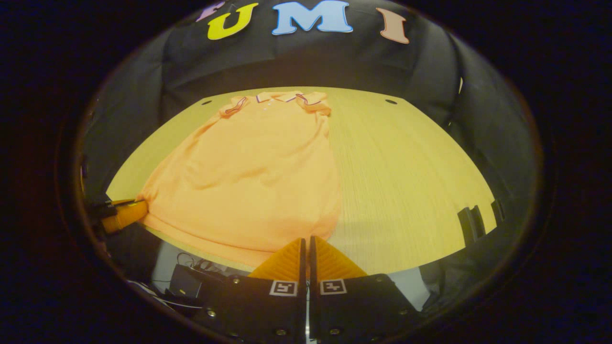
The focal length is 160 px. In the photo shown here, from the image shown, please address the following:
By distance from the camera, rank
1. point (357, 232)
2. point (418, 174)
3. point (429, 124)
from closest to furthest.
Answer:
1. point (357, 232)
2. point (418, 174)
3. point (429, 124)

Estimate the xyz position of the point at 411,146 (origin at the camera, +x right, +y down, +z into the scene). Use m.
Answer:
(0.235, -0.074, 0.275)

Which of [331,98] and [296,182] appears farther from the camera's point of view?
[331,98]

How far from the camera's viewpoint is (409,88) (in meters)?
0.511

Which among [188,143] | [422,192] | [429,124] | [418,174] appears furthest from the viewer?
[429,124]

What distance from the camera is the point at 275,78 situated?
0.574m

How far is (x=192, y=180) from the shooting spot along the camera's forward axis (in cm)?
19.7

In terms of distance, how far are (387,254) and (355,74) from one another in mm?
759

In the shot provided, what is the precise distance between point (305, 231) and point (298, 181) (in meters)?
0.080

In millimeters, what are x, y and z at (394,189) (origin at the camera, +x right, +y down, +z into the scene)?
(129, 23, 196)

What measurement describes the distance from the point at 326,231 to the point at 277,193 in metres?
0.081

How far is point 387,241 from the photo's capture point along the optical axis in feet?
0.466

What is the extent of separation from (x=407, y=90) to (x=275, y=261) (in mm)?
902

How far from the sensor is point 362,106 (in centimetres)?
42.6

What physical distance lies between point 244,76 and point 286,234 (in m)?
0.799

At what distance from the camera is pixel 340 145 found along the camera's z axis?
0.879 ft

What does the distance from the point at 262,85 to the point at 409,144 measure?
2.295 feet

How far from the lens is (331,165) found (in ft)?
0.750

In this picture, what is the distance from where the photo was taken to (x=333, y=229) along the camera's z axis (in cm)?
15.8

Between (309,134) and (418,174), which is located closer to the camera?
(418,174)

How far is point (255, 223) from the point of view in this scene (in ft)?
0.516

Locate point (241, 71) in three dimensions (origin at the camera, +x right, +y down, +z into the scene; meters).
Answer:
(-0.320, -0.584, 0.527)

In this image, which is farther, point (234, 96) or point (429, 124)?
point (234, 96)
